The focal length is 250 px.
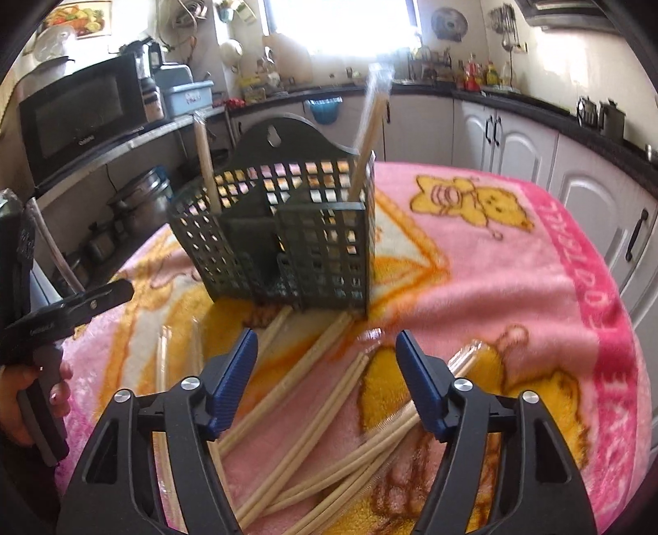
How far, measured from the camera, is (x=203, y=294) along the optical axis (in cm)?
26.9

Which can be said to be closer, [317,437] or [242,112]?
[317,437]

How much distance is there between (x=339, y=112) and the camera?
1135mm

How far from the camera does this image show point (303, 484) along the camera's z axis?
0.12 m

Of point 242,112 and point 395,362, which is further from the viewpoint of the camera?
point 242,112

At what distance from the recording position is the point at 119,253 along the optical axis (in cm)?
67.8

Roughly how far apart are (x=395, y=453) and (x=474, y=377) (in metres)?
0.08

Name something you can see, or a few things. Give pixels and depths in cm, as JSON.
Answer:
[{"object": "loose chopsticks", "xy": [327, 407], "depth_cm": 16.0}, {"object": "pink blanket", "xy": [514, 288], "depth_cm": 19.8}, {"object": "green basket", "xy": [288, 231], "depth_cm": 17.4}]

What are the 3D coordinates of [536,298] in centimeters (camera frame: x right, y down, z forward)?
(20.9, 2.8, 18.7)

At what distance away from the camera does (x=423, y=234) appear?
0.30 metres

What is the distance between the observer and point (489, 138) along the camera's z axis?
79.4 centimetres

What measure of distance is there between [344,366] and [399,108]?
4.429 ft

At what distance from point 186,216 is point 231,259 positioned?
0.06m

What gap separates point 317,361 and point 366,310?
58 mm

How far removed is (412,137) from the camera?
1.19 meters

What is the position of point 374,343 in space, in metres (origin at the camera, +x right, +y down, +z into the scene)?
(0.038, 0.058, 0.195)

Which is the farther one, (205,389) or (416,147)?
(416,147)

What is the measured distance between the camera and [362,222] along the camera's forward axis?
6.10 inches
